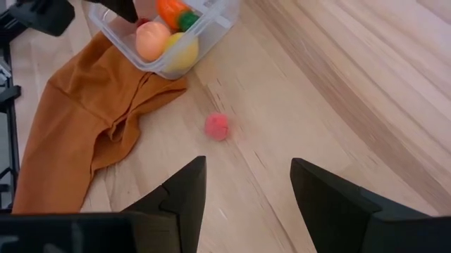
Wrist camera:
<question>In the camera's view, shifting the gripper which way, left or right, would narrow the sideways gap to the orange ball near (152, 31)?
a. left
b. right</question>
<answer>a</answer>
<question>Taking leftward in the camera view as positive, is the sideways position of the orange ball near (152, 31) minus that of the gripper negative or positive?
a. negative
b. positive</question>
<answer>b</answer>
